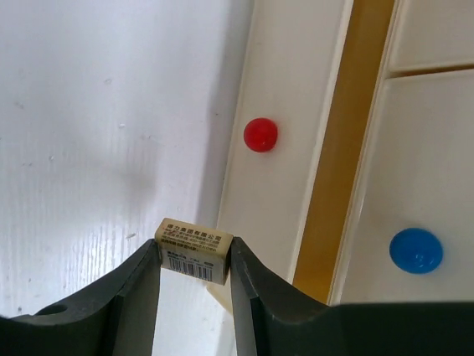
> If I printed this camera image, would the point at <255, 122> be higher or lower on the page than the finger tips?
In the camera image, the point at <255, 122> appears higher than the finger tips.
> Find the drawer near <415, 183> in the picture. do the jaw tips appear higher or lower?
The jaw tips are lower in the picture.
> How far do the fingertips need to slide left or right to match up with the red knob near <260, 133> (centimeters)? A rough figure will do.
Maybe 3 cm to the right.
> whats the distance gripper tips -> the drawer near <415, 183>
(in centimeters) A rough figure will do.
The gap is 10 cm.
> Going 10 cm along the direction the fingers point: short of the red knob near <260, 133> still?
No
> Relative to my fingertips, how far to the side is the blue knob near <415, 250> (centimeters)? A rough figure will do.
That's 9 cm to the right.
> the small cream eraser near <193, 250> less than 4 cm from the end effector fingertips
Yes
